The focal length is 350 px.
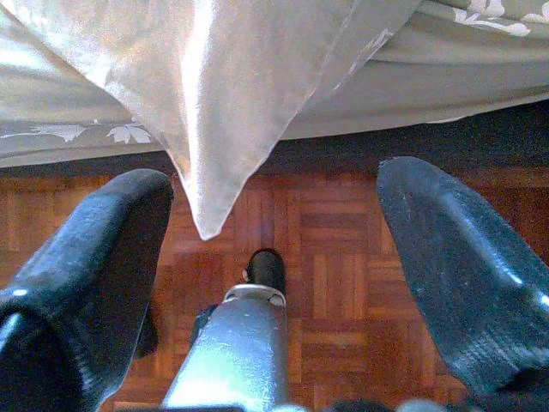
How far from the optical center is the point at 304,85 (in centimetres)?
18.8

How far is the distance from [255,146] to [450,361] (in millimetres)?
163

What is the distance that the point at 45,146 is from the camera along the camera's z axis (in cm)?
38.4

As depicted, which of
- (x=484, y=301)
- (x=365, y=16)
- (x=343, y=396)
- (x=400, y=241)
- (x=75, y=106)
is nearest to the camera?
(x=484, y=301)

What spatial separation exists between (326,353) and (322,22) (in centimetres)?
63.9

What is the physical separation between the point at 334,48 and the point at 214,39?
0.230 ft

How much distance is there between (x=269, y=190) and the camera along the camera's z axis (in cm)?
66.5

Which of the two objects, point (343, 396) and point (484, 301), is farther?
point (343, 396)

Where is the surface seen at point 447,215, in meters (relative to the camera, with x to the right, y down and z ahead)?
(0.035, 0.003, 0.068)

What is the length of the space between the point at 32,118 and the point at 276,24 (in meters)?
0.252

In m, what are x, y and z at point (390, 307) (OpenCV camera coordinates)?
(0.230, 0.202, 0.659)

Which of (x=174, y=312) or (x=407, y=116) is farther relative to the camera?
(x=174, y=312)

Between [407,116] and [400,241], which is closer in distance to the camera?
[400,241]

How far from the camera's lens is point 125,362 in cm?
7.2

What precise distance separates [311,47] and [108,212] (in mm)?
143

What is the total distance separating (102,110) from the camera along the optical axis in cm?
29.1

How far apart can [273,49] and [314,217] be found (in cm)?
51.6

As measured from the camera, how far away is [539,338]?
0.171ft

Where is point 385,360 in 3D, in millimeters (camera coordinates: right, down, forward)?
(222, 307, 663)

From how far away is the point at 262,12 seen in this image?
0.149 m

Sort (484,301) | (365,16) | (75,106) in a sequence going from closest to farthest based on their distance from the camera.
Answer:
1. (484,301)
2. (365,16)
3. (75,106)

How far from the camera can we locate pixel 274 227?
26.36 inches

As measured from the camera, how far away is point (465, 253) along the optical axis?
0.064 metres
